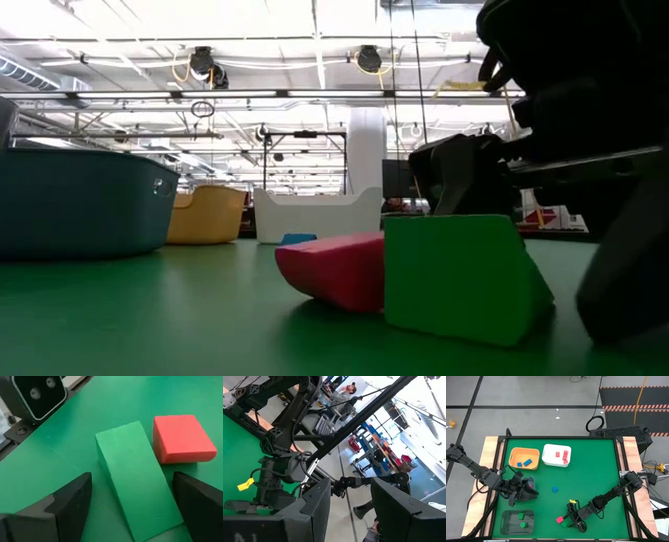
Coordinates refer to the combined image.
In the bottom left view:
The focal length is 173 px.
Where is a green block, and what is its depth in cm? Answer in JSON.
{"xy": [136, 480], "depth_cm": 9.6}
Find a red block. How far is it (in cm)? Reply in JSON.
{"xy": [182, 439], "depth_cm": 10.3}
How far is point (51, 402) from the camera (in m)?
0.15
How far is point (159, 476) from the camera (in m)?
0.10
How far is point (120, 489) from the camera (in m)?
0.09
